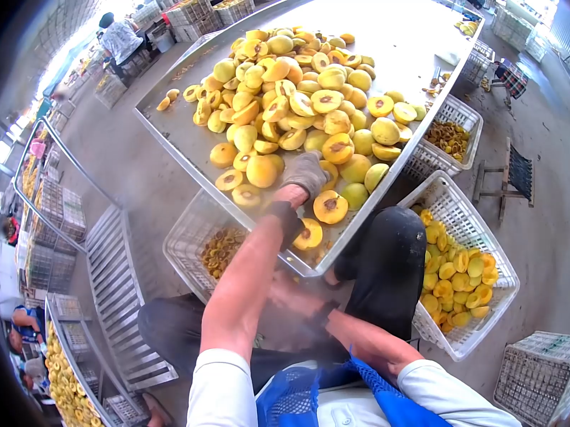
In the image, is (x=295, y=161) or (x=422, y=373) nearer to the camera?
(x=422, y=373)

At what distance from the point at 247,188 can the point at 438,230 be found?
67.2 cm

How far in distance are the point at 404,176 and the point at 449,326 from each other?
66.8cm

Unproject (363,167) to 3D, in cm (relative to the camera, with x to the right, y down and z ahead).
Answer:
(17.0, -10.2, 44.8)

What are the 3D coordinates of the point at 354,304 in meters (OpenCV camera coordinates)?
(0.140, 0.188, 0.405)

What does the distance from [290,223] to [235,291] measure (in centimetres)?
15.0

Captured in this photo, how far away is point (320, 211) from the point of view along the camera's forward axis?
44.3 cm

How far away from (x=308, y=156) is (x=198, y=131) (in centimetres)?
44.4

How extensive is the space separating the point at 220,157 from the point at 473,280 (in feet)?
2.87

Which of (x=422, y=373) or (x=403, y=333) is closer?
(x=422, y=373)

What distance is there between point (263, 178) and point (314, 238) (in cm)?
17.9

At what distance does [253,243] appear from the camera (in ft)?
1.02

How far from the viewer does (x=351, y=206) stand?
450mm

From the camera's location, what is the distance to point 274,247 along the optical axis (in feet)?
1.09

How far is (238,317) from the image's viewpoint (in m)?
0.26

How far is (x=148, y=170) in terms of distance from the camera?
1.22m

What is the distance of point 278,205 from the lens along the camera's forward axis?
35.7 cm

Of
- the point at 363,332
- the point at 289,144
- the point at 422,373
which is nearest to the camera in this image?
the point at 422,373

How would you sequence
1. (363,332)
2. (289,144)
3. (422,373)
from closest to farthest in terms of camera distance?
(422,373) < (363,332) < (289,144)

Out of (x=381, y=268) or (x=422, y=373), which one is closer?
(x=422, y=373)

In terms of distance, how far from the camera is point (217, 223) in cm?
90.6

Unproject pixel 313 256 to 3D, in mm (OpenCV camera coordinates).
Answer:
(59, 91, 453)

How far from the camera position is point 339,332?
364 millimetres
